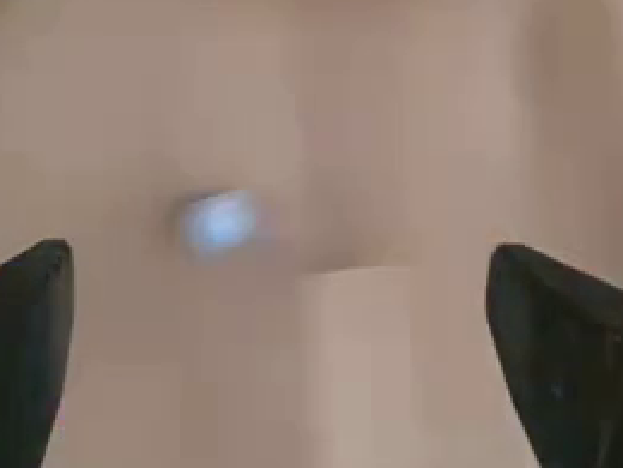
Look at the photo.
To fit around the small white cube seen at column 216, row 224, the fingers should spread 0.03 m.
